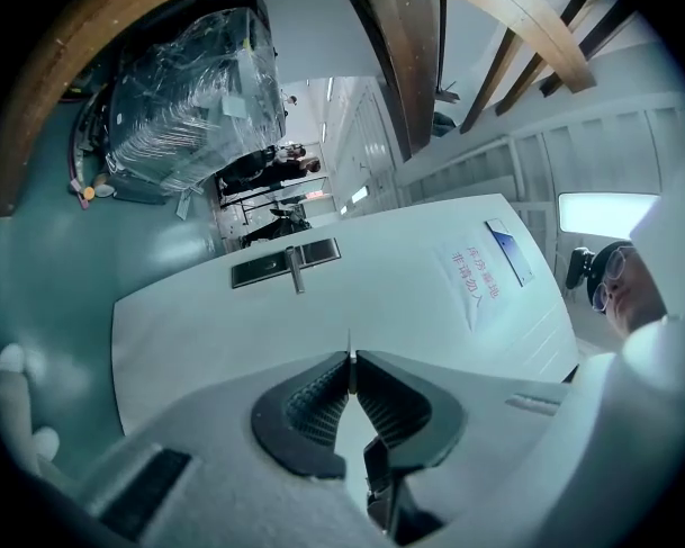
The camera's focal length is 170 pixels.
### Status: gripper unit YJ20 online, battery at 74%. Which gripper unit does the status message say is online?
The gripper unit online is YJ20.

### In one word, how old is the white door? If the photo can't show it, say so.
Unknown

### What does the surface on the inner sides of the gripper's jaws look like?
Black with fine ridges

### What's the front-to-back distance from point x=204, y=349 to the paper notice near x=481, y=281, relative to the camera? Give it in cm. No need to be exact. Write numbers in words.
Six centimetres.

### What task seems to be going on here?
Approaching or opening a door

